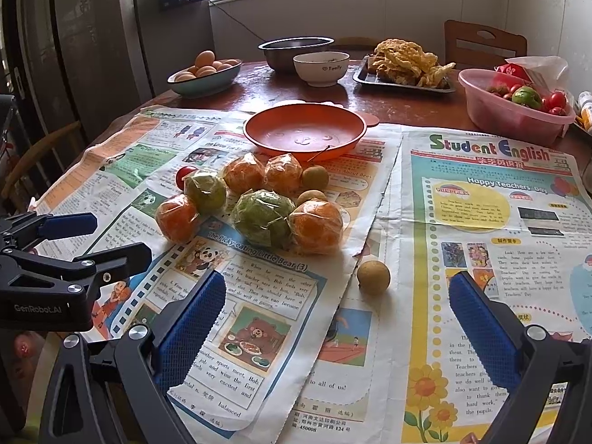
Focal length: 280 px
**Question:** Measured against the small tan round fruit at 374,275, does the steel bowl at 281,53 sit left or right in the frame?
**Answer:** left

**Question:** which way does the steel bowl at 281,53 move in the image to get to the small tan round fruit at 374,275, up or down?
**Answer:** down

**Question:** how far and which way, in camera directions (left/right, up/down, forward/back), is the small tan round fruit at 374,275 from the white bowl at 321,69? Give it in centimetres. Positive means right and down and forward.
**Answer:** +5.4, +29.3, -30.4

